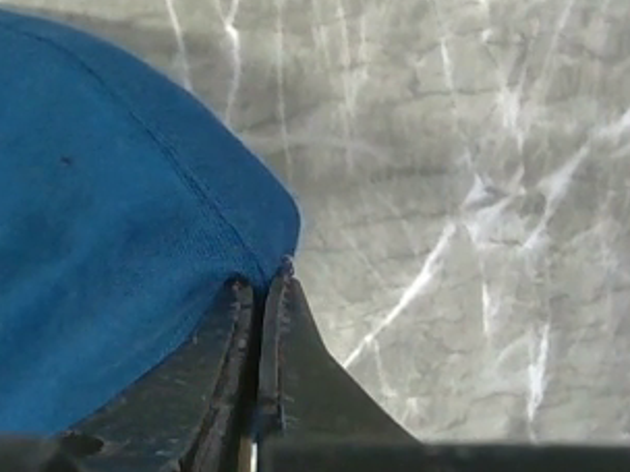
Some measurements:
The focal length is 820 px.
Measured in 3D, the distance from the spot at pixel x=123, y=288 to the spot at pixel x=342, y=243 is 6 centimetres.
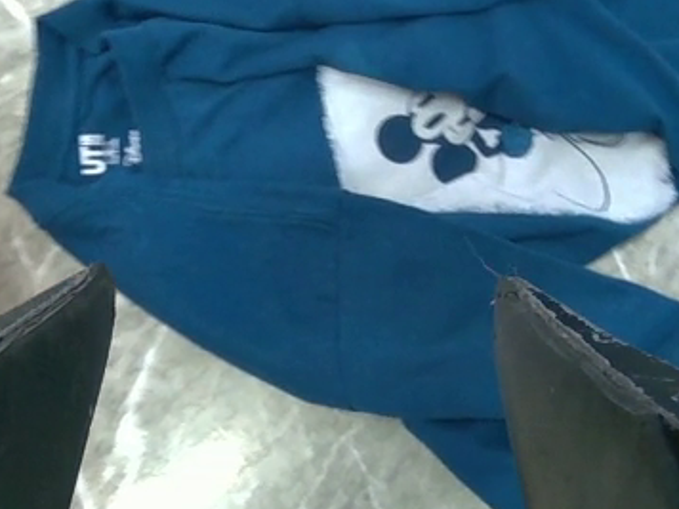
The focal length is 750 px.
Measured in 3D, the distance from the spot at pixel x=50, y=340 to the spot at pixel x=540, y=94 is 31 centimetres.
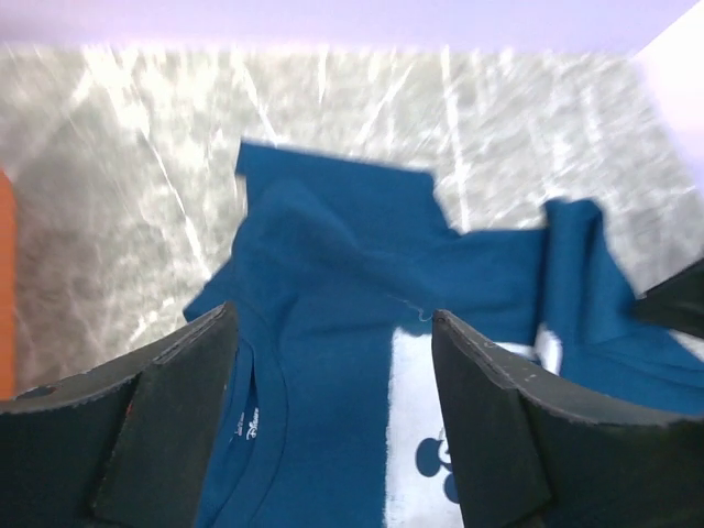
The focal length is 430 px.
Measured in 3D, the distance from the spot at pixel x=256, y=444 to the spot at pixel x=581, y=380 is 31 centimetres.
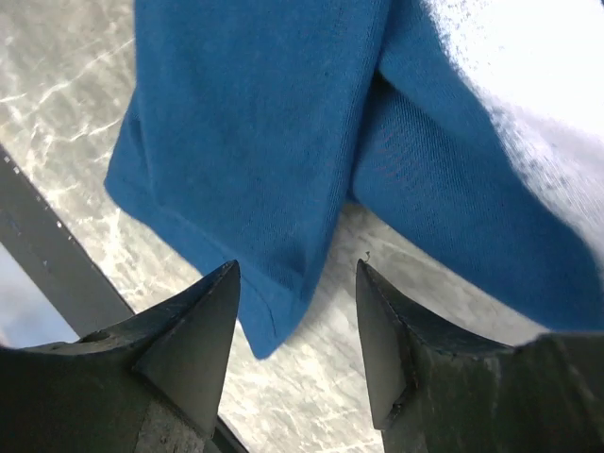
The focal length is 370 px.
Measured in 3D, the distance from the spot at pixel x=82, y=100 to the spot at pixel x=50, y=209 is 12 centimetres.
